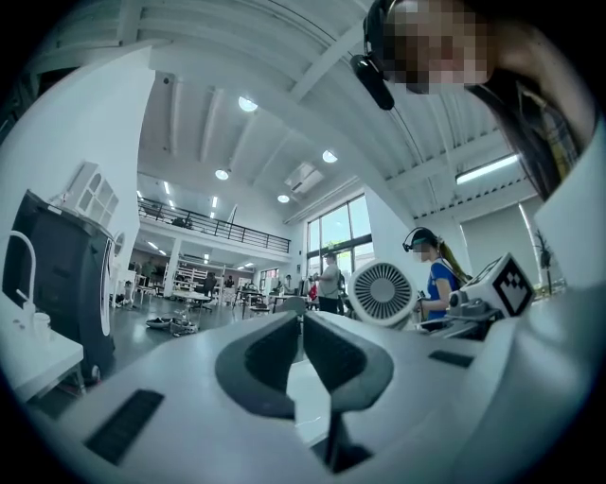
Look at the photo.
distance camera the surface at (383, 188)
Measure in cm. Roughly 197.4cm from the viewpoint.
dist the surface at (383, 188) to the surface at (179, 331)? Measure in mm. They're about 3784mm apart.
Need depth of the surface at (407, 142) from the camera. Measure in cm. It's roughly 132.0cm from the lens.
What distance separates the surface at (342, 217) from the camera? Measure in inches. It's about 218.8in away.
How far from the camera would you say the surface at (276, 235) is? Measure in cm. It's roughly 740.0cm from the lens.
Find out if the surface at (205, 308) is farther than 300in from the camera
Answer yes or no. no
